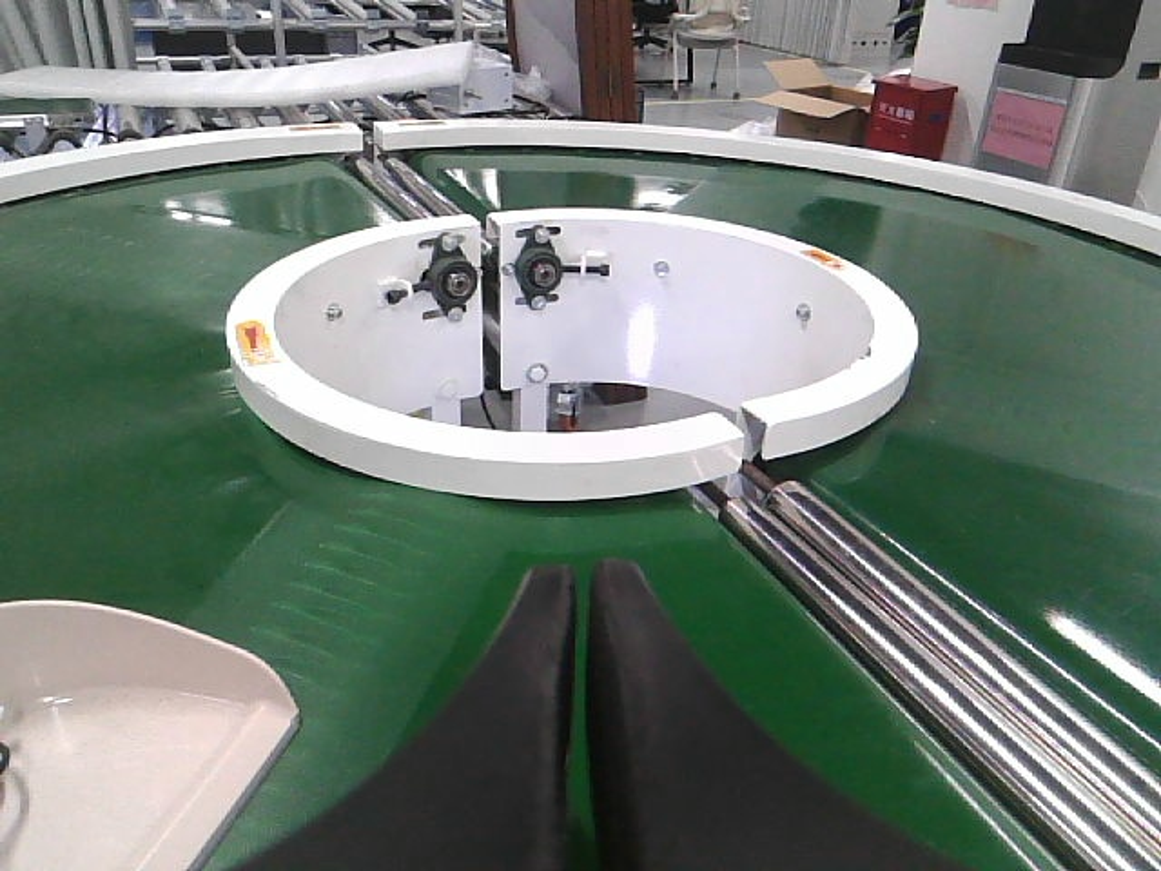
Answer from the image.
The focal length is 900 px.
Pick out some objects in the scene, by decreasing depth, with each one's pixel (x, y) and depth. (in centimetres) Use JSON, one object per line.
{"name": "metal rail", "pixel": [338, 111], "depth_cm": 185.8}
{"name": "metal rail", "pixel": [185, 120], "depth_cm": 180.0}
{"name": "metal rail", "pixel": [372, 175], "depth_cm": 136.8}
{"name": "metal rail", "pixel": [419, 187], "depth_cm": 132.0}
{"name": "black valve", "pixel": [537, 269], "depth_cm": 109.1}
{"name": "black valve", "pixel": [450, 278], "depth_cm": 103.6}
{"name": "metal rail", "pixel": [1063, 773], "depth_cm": 44.5}
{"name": "beige plastic tray", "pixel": [135, 741], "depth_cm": 43.7}

